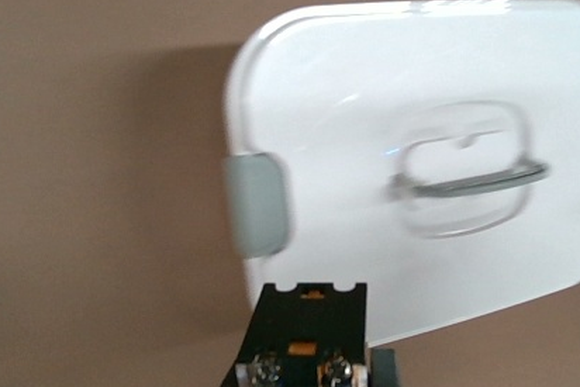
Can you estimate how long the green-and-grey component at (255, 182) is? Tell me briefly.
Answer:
Roughly 2.5 inches.
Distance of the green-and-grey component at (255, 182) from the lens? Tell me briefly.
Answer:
The green-and-grey component at (255, 182) sits about 13.1 inches away.
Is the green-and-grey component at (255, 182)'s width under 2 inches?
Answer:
yes
